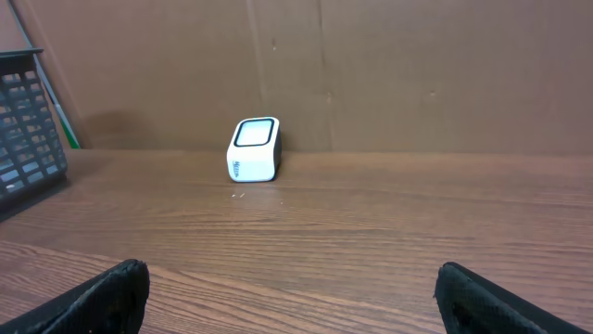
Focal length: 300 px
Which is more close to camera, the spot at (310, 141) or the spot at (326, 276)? Pretty sure it's the spot at (326, 276).
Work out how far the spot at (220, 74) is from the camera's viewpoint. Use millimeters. Around 666 mm.
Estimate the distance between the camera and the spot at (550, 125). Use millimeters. Roughly 500 mm from the viewpoint.
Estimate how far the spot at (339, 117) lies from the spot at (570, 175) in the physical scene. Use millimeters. Somewhere around 383 mm.
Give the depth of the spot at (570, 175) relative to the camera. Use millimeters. I'd estimate 452 mm.
